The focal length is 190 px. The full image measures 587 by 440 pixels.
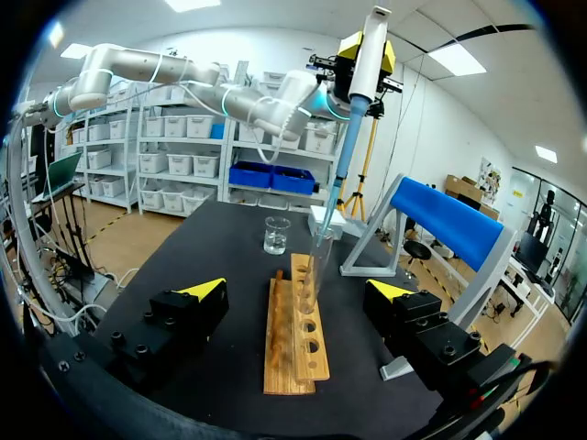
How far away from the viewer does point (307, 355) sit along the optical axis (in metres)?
0.172

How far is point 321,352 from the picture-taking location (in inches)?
6.97

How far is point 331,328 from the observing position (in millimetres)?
301

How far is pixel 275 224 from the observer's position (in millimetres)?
510

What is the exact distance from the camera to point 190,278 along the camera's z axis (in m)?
0.344

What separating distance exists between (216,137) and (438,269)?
3.091 metres

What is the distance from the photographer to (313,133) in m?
1.714

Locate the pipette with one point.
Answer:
(348, 137)

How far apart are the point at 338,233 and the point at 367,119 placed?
7.019ft

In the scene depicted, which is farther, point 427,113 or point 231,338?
point 427,113

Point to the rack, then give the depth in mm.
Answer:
(293,340), 199 mm

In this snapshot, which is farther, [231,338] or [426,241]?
[426,241]

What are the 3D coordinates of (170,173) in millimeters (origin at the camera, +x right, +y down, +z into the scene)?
(-1433, -463, 1802)

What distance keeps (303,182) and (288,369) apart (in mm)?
1728

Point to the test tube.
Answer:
(316, 266)

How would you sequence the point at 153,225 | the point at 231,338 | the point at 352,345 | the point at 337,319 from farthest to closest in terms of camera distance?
the point at 153,225 → the point at 337,319 → the point at 352,345 → the point at 231,338

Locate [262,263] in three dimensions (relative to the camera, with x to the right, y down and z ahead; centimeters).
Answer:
(-8.4, 11.7, 45.2)

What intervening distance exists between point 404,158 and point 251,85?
2.278 meters

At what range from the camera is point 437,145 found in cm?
235.8

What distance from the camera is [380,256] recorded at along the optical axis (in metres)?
0.572
